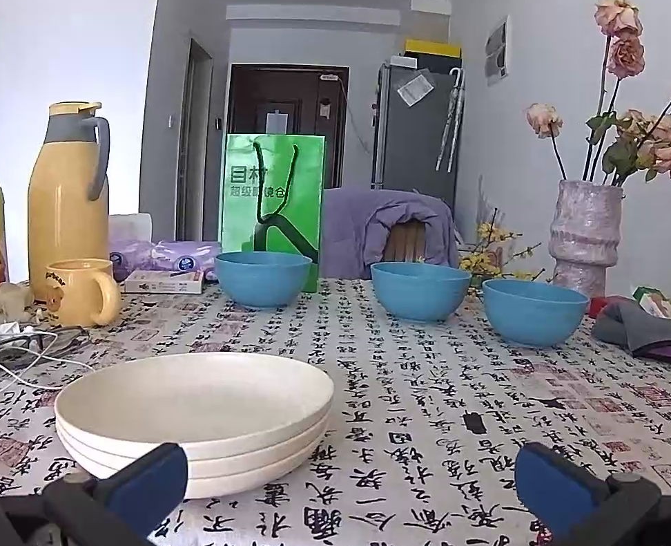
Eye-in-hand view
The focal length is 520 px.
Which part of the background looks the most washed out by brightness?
The left side
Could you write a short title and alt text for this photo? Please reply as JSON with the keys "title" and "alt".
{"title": "Tableware on a Patterned Cloth", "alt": "A table covered with a cloth printed with Chinese characters, holding stacked cream plates, blue bowls, a yellow mug, a yellow jug, a green bag and a vase of flowers."}
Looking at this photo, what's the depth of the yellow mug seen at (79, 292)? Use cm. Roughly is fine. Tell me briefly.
The yellow mug seen at (79, 292) has a depth from the camera of 58 cm.
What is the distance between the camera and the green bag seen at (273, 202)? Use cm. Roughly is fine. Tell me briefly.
The green bag seen at (273, 202) sits 86 cm from the camera.
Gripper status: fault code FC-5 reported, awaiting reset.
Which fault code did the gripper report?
FC-5
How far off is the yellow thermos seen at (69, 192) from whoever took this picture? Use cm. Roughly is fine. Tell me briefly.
Along the camera's viewing axis, the yellow thermos seen at (69, 192) is 69 cm out.
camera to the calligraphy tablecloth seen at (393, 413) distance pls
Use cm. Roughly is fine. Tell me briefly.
The calligraphy tablecloth seen at (393, 413) sits 42 cm from the camera.
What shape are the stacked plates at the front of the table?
Round and shallow
